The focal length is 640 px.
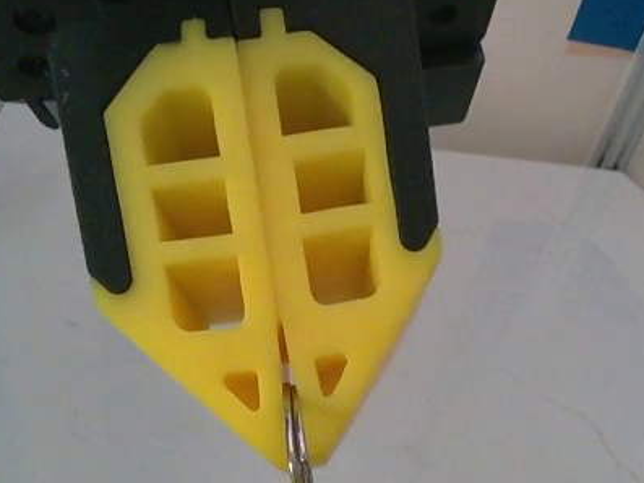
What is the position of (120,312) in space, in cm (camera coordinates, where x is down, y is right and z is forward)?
(1.0, -2.8, 9.0)

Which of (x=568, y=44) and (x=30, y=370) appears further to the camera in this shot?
(x=568, y=44)

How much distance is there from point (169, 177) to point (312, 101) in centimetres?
2.4

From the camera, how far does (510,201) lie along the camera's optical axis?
649 mm

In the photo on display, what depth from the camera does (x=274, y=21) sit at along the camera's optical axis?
9.2 cm

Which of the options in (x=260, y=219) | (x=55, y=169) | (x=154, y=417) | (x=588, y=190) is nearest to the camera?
(x=260, y=219)

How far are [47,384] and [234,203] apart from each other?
0.290 m

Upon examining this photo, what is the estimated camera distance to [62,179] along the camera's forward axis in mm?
517

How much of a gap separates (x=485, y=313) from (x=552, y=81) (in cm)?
43.1

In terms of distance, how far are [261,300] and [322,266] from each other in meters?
0.012

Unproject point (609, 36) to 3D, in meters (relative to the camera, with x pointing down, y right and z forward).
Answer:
(-0.244, 0.342, 0.766)

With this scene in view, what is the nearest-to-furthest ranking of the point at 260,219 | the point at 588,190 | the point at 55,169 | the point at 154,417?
the point at 260,219
the point at 154,417
the point at 55,169
the point at 588,190

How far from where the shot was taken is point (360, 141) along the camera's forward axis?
0.299 ft

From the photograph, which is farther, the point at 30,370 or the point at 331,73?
the point at 30,370

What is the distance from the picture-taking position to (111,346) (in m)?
0.368

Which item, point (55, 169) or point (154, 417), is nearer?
point (154, 417)

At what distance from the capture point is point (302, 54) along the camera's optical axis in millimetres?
92

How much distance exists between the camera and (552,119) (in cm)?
81.2

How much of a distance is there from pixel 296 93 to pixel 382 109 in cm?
1.3

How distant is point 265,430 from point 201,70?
5.1cm

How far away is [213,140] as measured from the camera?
99 mm

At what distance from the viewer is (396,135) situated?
0.301ft

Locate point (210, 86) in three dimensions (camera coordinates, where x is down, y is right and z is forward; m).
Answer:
(-0.021, -0.016, 0.091)
